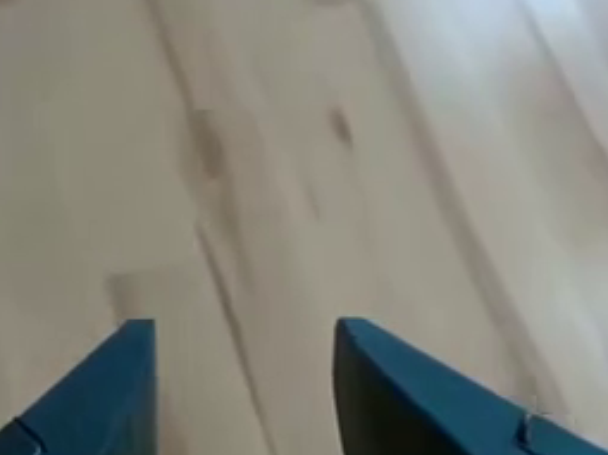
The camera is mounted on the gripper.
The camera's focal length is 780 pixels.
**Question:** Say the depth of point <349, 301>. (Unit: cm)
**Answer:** about 33.6 cm

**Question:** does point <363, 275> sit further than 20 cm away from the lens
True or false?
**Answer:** true

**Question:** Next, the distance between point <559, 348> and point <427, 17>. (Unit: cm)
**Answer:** about 17.7 cm

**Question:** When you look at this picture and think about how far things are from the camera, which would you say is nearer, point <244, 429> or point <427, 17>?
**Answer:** point <244, 429>

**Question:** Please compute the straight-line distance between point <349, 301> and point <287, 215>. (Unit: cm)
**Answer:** about 4.5 cm

